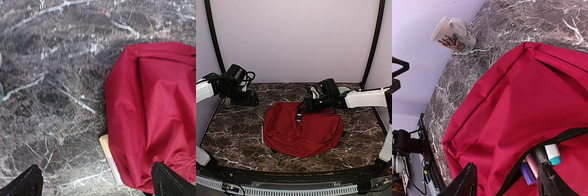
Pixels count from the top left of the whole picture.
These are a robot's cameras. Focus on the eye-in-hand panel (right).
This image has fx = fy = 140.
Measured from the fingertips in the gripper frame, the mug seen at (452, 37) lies 168 mm left, 93 mm up and 363 mm forward.
